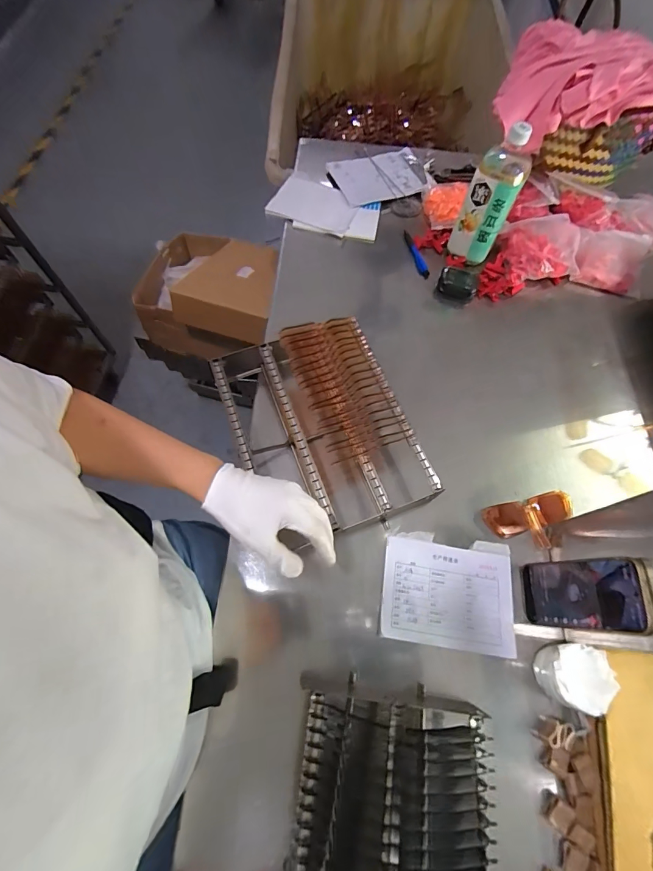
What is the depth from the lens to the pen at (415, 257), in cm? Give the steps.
Opposite edges: (406, 231), (427, 279)
Physical span across the view ≈ 10.5 cm
Span in the image = √((427 - 406)² + (279 - 231)²) = 52 px
Focal length ≈ 380 px
Distance from the camera = focal length · physical span / span in the image = 380 · 10.5 / 52 = 76.7 cm
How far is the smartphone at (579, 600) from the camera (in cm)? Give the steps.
Opposite edges: (523, 596), (652, 596)
Physical span across the view ≈ 15.3 cm
Span in the image = 652 - 523 = 129 px
Distance from the camera = focal length · physical span / span in the image = 380 · 15.3 / 129 = 45.1 cm
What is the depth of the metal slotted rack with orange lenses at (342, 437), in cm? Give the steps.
Opposite edges: (284, 329), (383, 520)
Physical span across the view ≈ 30.9 cm
Span in the image = √((383 - 284)² + (520 - 329)²) = 215 px
Distance from the camera = focal length · physical span / span in the image = 380 · 30.9 / 215 = 54.6 cm
